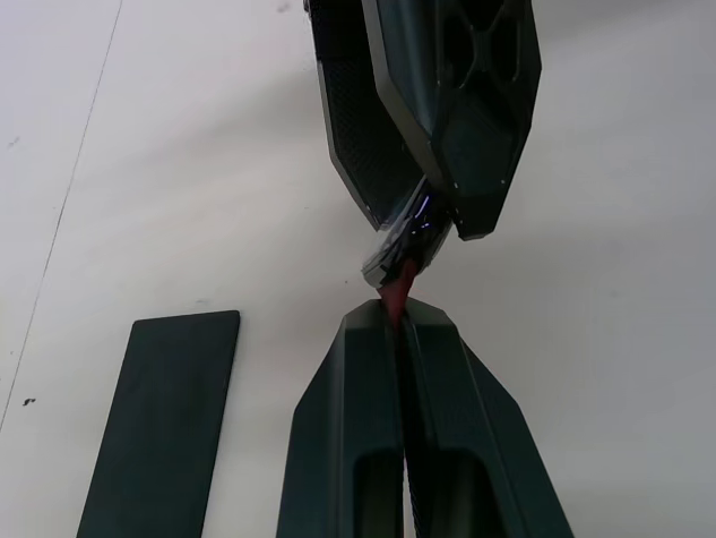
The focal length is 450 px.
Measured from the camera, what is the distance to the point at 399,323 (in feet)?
0.27

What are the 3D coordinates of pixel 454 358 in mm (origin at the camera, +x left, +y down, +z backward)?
(-15, 14, -71)

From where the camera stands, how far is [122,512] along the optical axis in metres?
0.18

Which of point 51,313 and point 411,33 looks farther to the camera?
point 51,313

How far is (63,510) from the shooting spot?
20.0 cm

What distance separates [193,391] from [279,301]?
0.06 metres

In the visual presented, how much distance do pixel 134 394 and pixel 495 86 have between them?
0.21 m

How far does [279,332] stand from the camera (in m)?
0.20

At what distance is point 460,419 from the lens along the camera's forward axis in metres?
0.06

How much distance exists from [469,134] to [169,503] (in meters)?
0.18

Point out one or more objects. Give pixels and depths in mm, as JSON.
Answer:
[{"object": "maroon strap", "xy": [396, 295], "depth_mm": 85}]

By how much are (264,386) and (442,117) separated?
14.6cm

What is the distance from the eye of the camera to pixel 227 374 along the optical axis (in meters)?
0.19

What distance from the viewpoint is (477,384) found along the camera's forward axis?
0.227 feet

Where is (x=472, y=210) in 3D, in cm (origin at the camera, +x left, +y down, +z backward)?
(-2.0, -1.0, -7.7)

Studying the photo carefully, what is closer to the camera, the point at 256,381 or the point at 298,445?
the point at 298,445

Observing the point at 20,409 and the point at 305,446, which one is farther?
the point at 20,409

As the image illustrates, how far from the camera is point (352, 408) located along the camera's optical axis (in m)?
0.06
